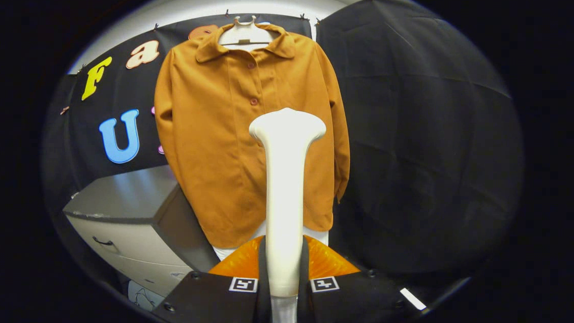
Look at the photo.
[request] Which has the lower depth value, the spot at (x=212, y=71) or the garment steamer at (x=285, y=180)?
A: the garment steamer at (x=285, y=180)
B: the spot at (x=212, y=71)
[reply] A
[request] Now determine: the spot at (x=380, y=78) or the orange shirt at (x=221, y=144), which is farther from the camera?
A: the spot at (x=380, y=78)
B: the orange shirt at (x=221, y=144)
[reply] A
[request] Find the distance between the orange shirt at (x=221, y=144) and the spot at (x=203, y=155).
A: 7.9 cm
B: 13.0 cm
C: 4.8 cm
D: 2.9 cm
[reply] C
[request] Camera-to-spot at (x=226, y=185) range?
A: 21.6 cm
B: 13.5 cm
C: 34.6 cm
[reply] C
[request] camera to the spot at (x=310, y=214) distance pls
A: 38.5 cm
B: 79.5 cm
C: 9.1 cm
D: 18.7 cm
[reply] A
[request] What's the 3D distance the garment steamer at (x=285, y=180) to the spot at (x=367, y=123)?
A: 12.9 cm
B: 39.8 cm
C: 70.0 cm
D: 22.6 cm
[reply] C
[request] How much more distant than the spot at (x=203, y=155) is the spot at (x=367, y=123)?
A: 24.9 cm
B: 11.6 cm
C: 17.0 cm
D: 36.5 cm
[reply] D
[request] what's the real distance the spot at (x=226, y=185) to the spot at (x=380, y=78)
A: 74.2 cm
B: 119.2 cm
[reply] A
